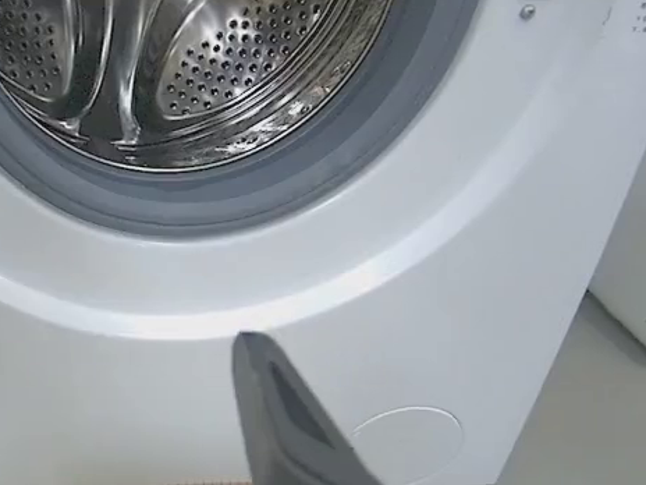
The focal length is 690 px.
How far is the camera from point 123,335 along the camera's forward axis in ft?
1.645

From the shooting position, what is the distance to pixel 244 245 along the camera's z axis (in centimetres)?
51.3

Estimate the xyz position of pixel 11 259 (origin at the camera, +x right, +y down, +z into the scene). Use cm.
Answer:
(-22.3, 1.0, 46.2)

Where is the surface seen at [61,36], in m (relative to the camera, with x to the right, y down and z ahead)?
(-0.290, -0.237, 0.748)

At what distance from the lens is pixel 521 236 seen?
1.817 ft

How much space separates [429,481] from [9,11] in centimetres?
64.4

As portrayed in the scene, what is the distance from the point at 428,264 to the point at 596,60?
0.536 ft

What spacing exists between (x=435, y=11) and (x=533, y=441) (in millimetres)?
526

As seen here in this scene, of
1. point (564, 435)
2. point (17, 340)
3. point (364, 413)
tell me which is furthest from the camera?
point (564, 435)

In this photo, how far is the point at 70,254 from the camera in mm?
475

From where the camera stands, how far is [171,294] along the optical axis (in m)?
0.515

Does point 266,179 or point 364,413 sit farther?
point 364,413

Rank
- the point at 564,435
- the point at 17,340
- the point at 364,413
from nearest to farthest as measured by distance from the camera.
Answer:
1. the point at 17,340
2. the point at 364,413
3. the point at 564,435

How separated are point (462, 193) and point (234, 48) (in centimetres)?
34.3

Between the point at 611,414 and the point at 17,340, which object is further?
the point at 611,414

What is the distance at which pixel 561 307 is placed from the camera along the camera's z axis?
0.604 meters

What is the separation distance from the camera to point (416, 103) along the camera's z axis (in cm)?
49.7

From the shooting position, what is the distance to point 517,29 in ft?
1.612

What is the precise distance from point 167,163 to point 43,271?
0.399 ft

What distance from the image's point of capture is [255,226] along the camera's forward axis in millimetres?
509

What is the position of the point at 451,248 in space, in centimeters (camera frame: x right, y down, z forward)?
(8.7, 0.6, 54.1)

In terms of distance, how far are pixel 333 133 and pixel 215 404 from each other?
0.236 metres

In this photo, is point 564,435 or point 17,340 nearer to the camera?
point 17,340
